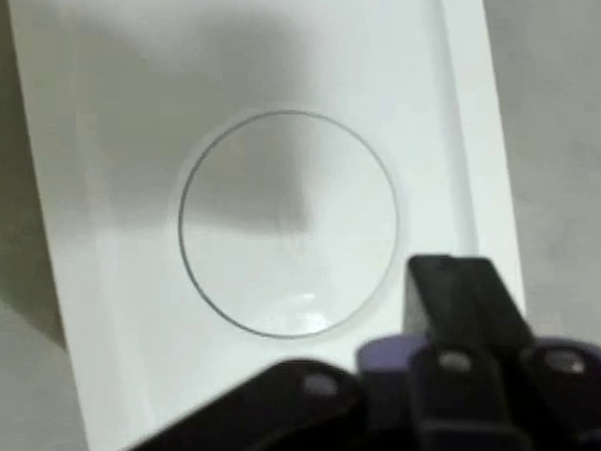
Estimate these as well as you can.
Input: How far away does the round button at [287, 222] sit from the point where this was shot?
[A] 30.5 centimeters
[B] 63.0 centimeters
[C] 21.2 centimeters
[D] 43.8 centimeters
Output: C
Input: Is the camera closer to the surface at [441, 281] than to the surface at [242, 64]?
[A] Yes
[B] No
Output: A
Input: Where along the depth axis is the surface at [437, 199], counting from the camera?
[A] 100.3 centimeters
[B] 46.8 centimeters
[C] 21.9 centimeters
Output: C
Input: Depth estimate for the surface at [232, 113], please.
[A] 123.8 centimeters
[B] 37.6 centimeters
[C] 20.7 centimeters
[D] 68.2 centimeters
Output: C
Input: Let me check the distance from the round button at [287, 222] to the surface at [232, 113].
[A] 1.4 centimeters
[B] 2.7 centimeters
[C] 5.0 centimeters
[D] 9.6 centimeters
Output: B
